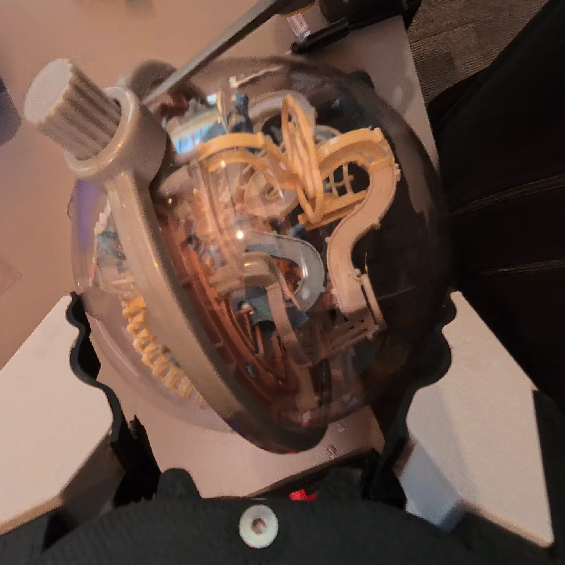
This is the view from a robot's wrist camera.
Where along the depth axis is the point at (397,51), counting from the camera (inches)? It's roughly 11.9 inches from the lens.
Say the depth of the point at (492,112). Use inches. 9.8 inches from the camera.
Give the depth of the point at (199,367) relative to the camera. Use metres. About 0.084 metres from the camera.
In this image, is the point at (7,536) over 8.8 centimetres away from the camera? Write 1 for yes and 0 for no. 0
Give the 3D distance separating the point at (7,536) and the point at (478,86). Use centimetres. ~38.1 centimetres
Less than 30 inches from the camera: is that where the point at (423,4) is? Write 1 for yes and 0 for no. 0
